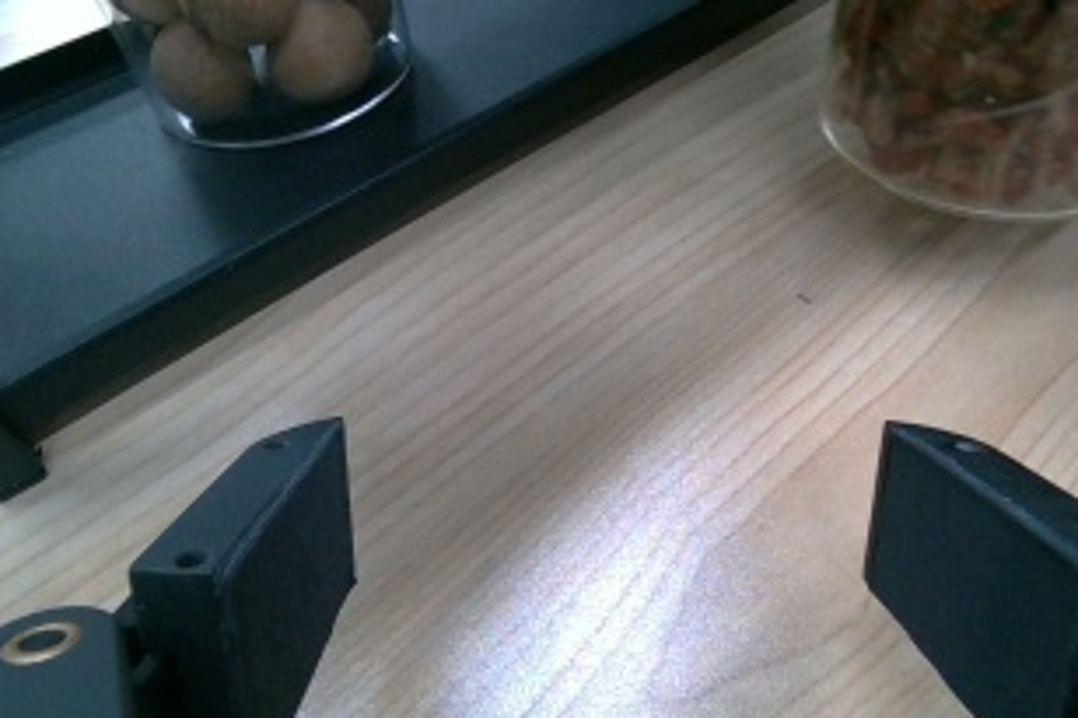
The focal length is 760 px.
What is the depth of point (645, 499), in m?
0.181
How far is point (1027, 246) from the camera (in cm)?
22.4
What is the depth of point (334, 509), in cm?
10.1
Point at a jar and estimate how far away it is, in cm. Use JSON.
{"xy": [260, 71], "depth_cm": 24.3}
